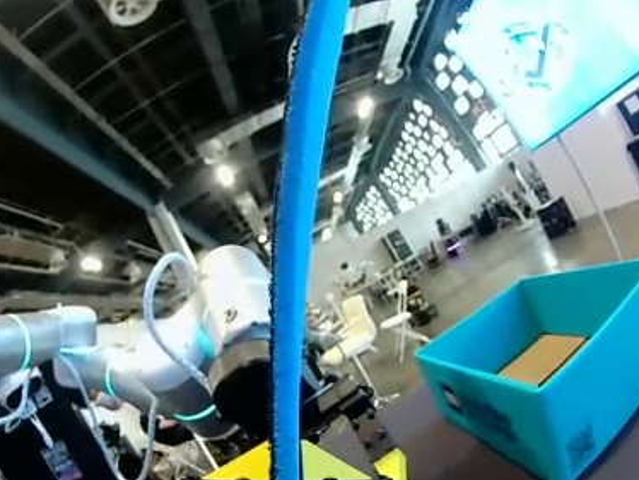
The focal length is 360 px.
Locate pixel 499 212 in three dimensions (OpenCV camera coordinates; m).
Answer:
(3.590, -0.682, 6.587)

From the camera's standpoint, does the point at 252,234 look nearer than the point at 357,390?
No

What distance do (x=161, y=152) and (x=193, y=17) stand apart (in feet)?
9.323

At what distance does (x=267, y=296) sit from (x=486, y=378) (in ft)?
0.887

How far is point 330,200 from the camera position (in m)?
7.665

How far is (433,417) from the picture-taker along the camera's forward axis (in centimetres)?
61.7

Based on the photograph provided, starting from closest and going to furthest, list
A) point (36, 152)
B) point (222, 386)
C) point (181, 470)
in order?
point (222, 386)
point (181, 470)
point (36, 152)

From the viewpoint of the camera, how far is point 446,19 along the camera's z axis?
18.177 ft

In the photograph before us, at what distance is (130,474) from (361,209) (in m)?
6.571

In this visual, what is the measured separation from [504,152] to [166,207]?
6.688 m

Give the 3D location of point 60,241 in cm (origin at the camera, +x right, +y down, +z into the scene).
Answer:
(-491.8, -20.5, 564.8)

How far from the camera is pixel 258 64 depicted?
553.0 cm

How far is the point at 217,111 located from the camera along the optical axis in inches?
241.18

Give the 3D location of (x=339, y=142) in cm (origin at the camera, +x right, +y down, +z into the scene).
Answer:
(44.9, -215.8, 775.0)

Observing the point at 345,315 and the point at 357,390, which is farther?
the point at 345,315

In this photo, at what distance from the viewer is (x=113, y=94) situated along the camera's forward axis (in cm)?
438.4

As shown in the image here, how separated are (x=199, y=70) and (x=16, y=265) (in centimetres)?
468.2

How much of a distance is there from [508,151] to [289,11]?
454.7 centimetres

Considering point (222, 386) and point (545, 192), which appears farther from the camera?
point (545, 192)

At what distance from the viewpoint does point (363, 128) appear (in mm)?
7776

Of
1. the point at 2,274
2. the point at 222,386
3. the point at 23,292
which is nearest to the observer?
the point at 222,386

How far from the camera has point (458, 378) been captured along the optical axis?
44.9cm

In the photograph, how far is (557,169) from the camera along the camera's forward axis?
4.911m
